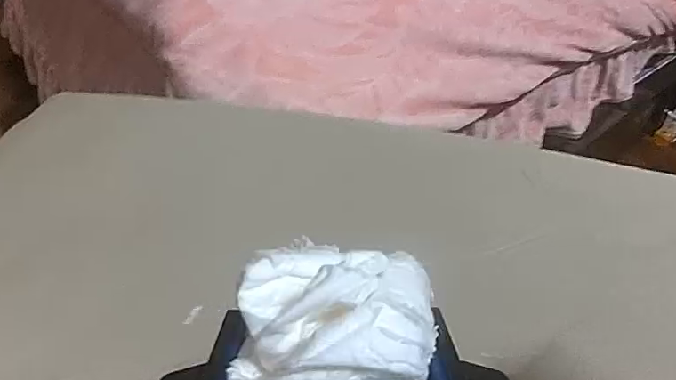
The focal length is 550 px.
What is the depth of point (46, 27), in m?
1.06
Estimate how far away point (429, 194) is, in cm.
36.6
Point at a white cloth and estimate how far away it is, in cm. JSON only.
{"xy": [329, 369], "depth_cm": 8.7}
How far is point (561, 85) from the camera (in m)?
0.88
